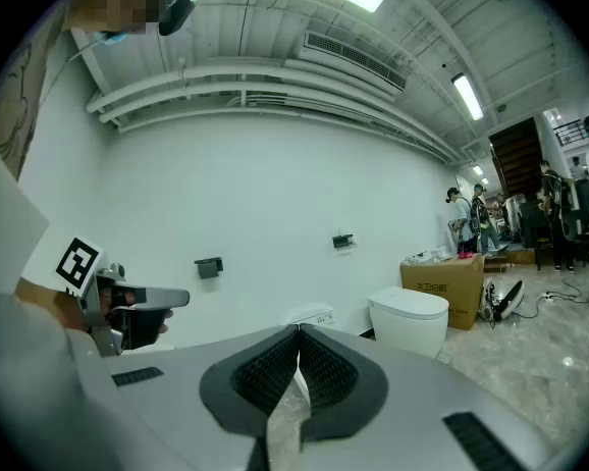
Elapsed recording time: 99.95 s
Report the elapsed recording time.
The elapsed recording time is 99.95 s.
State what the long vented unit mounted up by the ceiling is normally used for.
It is normally used to cool or heat the air in the room.
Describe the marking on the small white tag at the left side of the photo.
A black-and-white square fiducial pattern.
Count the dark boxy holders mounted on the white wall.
Two.
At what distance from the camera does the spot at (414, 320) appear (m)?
0.79 meters.
